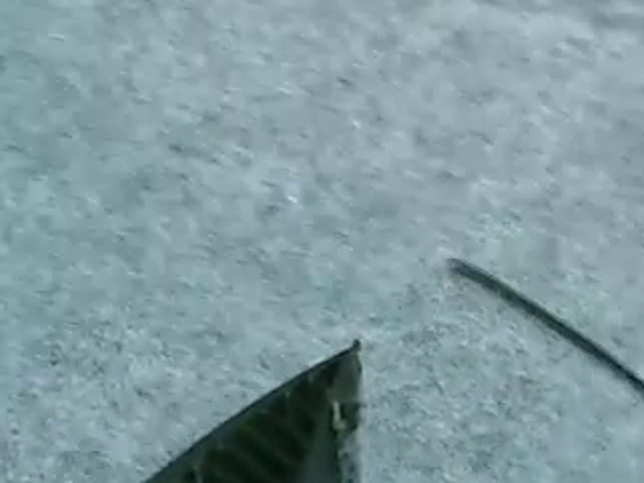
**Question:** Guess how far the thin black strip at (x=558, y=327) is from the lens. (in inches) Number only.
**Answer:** 6.9

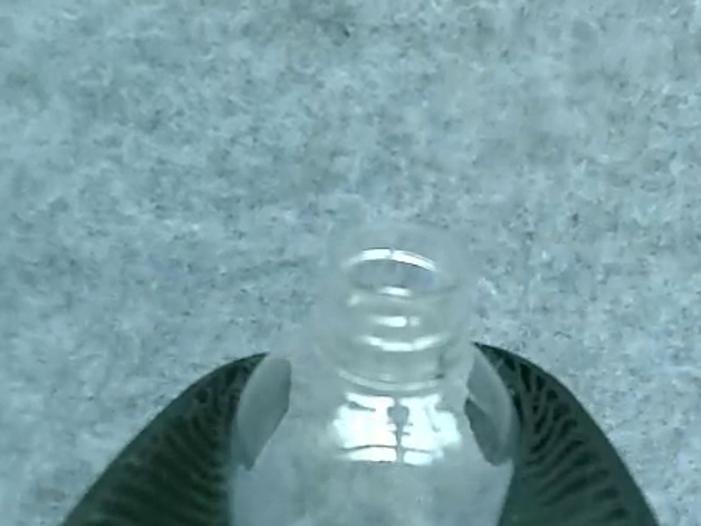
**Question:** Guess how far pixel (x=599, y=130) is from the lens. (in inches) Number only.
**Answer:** 5.6

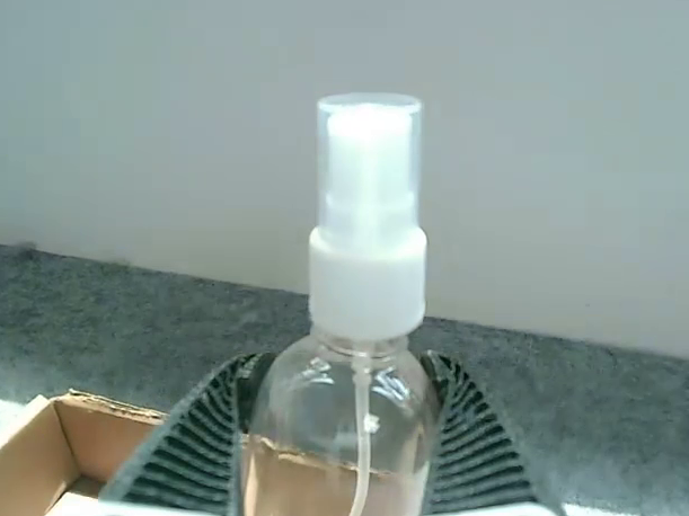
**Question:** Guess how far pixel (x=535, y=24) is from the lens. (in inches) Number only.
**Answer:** 8.8

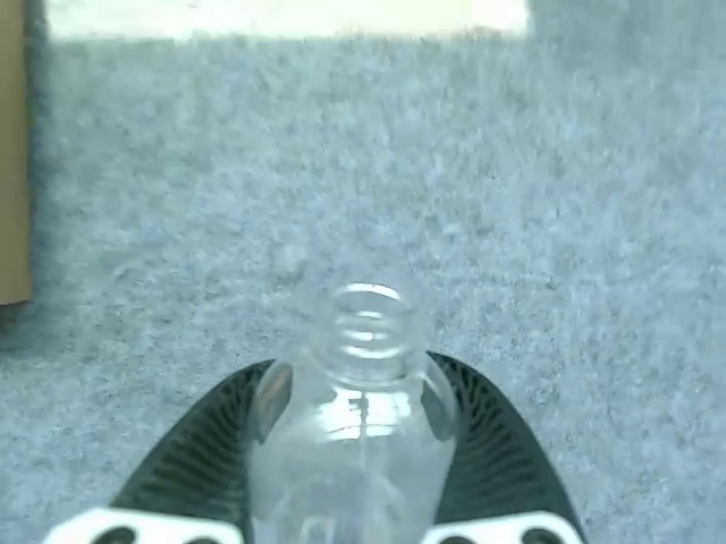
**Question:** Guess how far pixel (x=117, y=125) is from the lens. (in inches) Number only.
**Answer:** 7.6

